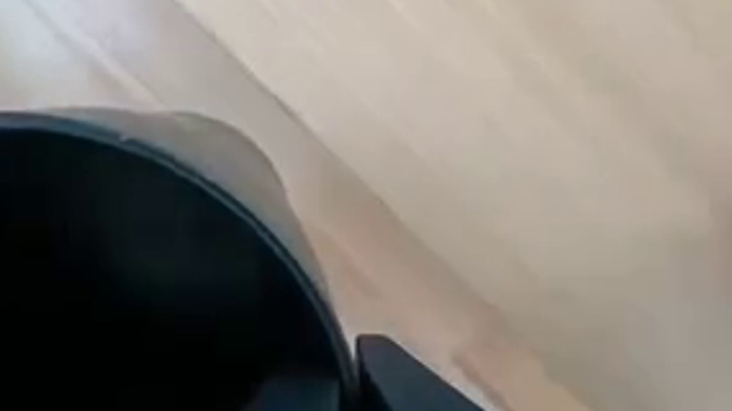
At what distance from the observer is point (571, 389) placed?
367 millimetres

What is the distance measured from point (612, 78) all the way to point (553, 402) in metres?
0.141

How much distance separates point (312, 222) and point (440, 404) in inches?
11.51

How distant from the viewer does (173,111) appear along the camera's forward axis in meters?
0.379

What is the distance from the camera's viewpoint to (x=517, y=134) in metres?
0.372

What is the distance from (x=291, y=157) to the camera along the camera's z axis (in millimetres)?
376

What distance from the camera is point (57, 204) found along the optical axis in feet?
0.481

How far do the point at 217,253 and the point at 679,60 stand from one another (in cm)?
27.6

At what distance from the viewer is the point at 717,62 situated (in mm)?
369

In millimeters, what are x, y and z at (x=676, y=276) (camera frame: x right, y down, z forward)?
(129, 30, 367)

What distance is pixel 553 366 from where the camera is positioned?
368mm

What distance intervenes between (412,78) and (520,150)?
0.185 feet

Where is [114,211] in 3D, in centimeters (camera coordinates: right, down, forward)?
(-4.7, 0.1, 15.1)

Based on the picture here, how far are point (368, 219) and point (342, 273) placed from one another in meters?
0.027

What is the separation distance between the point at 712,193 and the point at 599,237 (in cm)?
4.9

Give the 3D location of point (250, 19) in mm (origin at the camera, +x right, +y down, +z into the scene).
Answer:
(-54, -85, 379)

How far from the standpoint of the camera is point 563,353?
368mm

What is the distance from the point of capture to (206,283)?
0.158m
